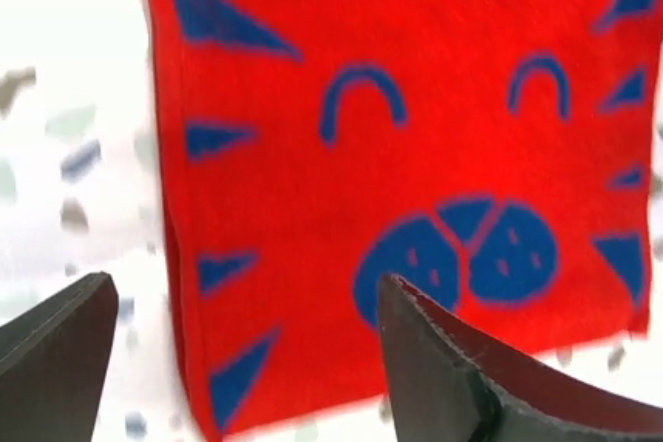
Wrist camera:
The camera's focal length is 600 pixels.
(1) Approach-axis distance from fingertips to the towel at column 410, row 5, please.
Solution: Approximately 0.140 m.
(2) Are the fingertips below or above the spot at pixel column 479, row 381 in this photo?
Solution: Above.
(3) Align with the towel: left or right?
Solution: Right.
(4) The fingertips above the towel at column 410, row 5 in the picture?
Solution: No.
